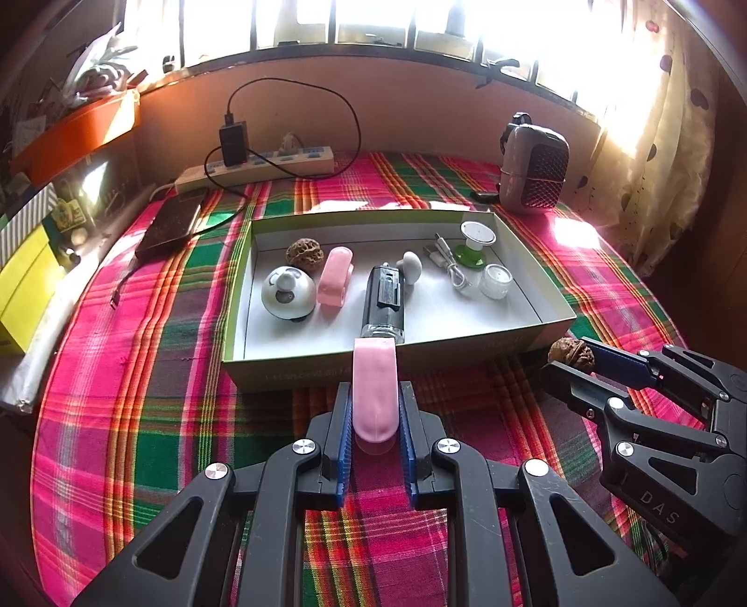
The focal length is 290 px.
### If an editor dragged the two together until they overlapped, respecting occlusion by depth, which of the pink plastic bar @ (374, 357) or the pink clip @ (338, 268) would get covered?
The pink clip

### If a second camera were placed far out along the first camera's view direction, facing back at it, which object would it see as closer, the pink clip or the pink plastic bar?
The pink clip

